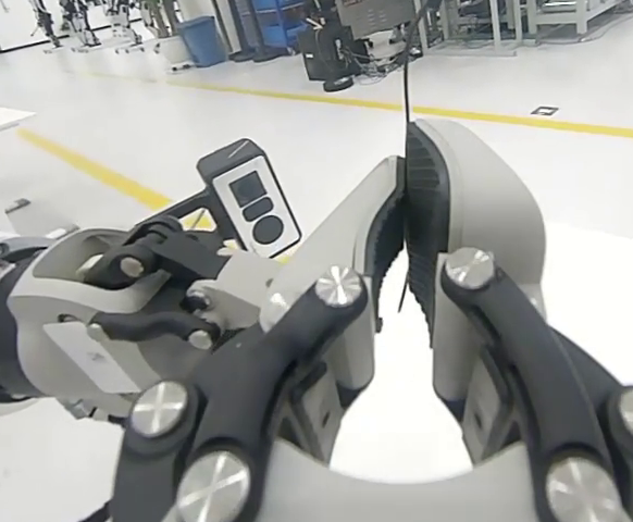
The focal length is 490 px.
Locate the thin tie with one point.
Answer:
[409, 81]

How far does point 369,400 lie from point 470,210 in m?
0.39

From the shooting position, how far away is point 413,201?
107 mm

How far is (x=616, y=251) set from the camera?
1.616 ft

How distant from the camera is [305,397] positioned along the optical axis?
0.274 ft

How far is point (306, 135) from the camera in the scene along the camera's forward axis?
2980 mm

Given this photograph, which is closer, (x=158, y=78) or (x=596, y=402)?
(x=596, y=402)

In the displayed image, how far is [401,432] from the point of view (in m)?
0.42

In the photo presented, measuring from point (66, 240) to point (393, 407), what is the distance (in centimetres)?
30.9

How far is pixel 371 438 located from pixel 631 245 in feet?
1.12

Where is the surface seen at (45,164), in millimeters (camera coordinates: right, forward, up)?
(-1819, 3636, 712)

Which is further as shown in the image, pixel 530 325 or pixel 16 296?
pixel 16 296

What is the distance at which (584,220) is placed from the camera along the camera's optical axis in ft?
5.24

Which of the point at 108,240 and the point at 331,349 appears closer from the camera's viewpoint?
the point at 331,349

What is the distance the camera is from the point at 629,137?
6.362 feet

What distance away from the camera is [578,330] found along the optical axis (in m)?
0.43

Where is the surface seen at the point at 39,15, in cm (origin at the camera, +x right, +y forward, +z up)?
(-352.0, 640.9, 320.8)

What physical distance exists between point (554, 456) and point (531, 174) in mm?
2110
